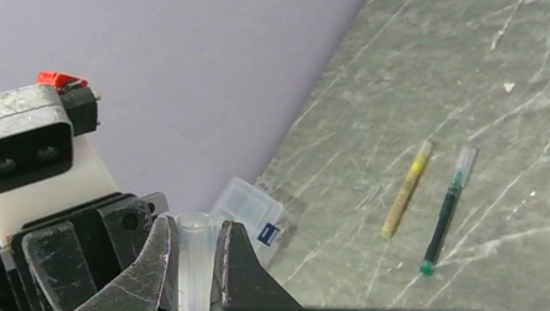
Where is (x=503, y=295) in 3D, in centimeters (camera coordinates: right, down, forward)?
(19.6, 12.1, 47.4)

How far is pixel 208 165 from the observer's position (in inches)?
31.44

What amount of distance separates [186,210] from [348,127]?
10.51 inches

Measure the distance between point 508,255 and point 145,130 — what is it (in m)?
0.477

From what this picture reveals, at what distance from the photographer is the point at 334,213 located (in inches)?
26.41

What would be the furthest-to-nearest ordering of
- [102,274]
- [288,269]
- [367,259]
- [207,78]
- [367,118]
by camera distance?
[207,78]
[367,118]
[288,269]
[367,259]
[102,274]

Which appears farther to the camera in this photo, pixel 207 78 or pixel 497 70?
pixel 207 78

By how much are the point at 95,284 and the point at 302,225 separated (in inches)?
19.51

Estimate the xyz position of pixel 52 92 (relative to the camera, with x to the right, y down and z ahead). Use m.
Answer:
(-0.097, -0.027, 0.226)

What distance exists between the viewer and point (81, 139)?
0.798 ft

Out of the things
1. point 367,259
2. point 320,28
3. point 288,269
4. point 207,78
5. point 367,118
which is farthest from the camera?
point 320,28

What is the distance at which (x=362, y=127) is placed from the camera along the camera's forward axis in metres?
0.718

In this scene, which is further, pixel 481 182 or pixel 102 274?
pixel 481 182

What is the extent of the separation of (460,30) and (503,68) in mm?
100

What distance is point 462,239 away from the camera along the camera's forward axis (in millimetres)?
530

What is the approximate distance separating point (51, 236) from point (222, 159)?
1.944ft

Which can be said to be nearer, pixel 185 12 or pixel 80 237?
pixel 80 237

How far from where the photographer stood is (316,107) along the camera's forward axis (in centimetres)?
81.7

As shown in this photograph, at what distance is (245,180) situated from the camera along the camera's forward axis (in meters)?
0.838

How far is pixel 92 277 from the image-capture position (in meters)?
0.224

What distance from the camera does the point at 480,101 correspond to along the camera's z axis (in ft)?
1.980

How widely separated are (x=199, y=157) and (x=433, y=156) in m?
0.339

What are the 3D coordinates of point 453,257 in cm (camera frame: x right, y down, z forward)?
(16.9, 9.8, 52.5)
